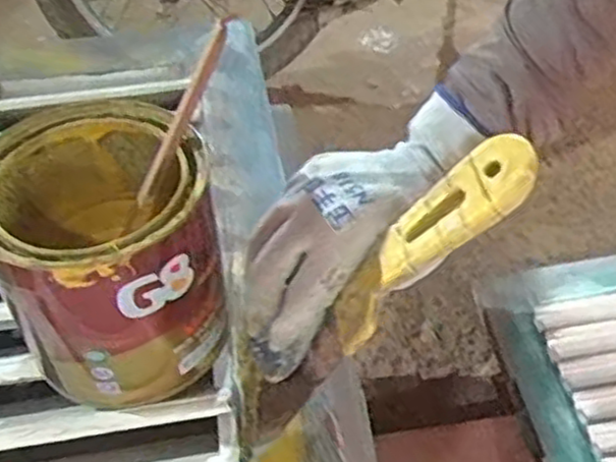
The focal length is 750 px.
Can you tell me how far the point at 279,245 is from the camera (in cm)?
37.5

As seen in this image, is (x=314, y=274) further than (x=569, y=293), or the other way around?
(x=569, y=293)

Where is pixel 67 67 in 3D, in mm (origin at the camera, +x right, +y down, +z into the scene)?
(-200, -136, 627)

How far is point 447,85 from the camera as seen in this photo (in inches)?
14.96

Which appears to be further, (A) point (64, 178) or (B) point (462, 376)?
(B) point (462, 376)

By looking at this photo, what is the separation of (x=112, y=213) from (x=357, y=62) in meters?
1.110

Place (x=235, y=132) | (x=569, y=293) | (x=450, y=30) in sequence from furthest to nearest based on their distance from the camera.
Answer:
(x=450, y=30), (x=569, y=293), (x=235, y=132)

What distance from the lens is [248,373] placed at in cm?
41.5

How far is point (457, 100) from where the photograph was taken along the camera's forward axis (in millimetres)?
377

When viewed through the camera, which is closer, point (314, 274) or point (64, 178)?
point (314, 274)

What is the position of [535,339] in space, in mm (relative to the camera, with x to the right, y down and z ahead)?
(265, 127, 876)

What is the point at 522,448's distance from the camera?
2.675 ft

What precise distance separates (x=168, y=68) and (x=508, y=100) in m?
0.344

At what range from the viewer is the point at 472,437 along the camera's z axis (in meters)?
0.835

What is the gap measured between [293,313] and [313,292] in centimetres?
1.6

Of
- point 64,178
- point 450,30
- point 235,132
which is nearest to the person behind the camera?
point 64,178

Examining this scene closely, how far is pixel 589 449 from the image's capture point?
0.777 metres

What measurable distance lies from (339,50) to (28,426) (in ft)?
3.922

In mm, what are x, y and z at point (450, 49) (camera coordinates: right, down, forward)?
(279, -356, 1469)

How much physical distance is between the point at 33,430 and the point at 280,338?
0.446 feet

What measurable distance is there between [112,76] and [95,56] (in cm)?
2.9

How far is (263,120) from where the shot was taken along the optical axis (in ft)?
1.875

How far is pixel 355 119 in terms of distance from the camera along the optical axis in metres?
1.360
